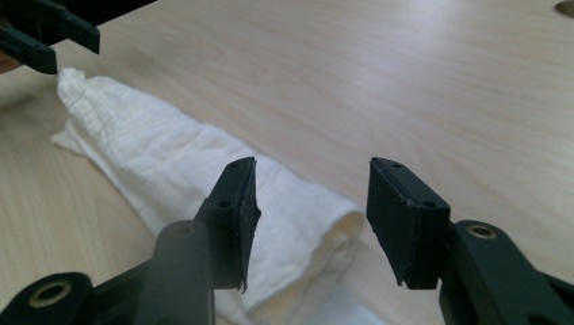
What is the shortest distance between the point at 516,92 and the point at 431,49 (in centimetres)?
8.9

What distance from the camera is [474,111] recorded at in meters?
0.217

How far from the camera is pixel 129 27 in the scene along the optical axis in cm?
45.3

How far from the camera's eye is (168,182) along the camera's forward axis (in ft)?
0.593

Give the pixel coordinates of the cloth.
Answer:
(169, 163)

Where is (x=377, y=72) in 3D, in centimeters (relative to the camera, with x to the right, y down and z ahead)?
(8.3, -8.2, 26.9)

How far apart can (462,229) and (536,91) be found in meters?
0.229

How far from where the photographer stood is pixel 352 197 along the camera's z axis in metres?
0.182

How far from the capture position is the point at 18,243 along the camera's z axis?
20.4cm

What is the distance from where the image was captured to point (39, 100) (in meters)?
0.340

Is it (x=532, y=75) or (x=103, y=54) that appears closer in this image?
(x=532, y=75)

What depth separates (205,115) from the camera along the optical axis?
0.261m

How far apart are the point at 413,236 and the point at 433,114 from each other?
0.179m

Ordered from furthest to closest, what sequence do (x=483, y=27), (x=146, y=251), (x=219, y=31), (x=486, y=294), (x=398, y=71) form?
(x=219, y=31) → (x=483, y=27) → (x=398, y=71) → (x=146, y=251) → (x=486, y=294)

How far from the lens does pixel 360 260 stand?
156 mm

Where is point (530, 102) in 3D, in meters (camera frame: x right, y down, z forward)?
(0.179, -0.044, 0.215)

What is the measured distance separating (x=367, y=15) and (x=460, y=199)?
26.7cm

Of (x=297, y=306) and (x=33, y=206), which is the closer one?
(x=297, y=306)
